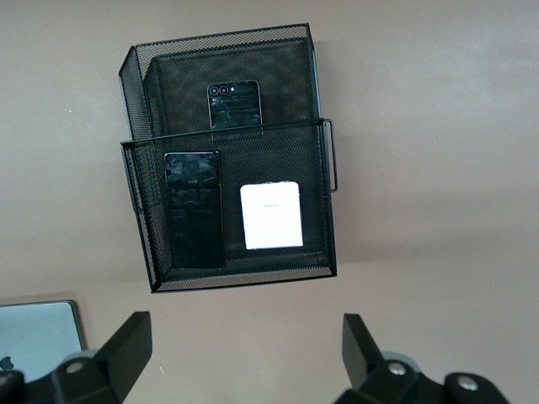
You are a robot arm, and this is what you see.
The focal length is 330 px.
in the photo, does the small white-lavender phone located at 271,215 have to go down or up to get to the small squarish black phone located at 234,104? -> up
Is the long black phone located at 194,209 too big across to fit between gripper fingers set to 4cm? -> yep
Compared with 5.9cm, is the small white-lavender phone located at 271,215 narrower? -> nope
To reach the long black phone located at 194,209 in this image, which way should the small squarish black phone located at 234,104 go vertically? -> down
